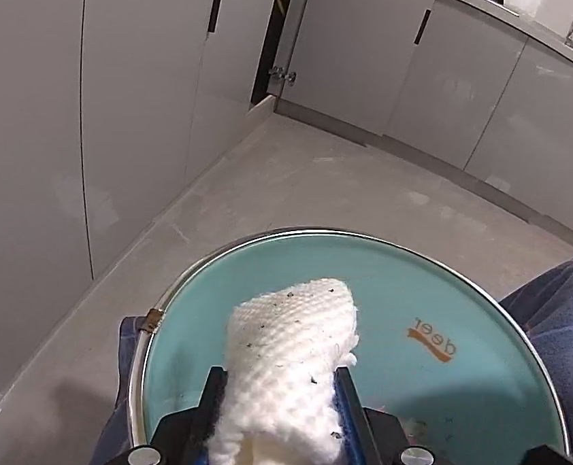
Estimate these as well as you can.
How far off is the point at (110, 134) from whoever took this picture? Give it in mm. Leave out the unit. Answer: 661
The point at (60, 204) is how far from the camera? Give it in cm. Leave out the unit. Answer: 60.0
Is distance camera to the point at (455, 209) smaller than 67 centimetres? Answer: No.
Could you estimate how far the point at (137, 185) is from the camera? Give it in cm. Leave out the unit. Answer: 83.8
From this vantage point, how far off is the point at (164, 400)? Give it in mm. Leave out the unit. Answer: 160
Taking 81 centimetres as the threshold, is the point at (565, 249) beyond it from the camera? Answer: Yes.
